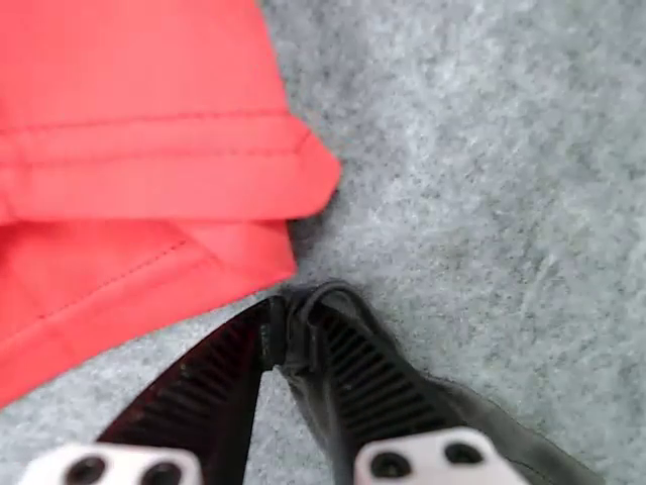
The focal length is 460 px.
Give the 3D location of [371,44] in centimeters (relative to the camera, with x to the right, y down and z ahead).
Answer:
(1.4, -4.4, 10.5)

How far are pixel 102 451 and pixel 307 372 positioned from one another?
2.16 inches

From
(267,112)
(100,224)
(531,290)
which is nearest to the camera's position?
(267,112)

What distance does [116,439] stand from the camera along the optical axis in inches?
3.12

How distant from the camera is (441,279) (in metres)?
0.124

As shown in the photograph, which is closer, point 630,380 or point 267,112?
point 267,112

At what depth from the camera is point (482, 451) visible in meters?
0.074

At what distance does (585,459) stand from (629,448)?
0.015 meters

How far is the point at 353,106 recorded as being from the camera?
10.9 cm

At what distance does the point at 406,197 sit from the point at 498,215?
0.025 metres

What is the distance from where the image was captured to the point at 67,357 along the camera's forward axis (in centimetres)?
12.0

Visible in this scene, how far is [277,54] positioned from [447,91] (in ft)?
0.134

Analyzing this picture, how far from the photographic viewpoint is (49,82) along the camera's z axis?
0.258ft

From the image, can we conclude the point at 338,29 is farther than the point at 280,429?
No

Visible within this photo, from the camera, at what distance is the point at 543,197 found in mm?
119

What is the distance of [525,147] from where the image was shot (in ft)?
0.376

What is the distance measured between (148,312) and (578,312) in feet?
0.380

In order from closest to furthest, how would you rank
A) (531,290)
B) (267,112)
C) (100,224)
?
(267,112)
(100,224)
(531,290)

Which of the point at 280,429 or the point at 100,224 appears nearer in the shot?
the point at 100,224

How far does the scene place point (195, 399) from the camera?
0.294ft

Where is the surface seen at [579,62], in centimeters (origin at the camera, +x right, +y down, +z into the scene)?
(6.3, -4.1, 10.9)

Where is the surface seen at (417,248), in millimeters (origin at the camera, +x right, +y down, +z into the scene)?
(28, 3, 121)

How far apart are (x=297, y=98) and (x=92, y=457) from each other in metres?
0.082
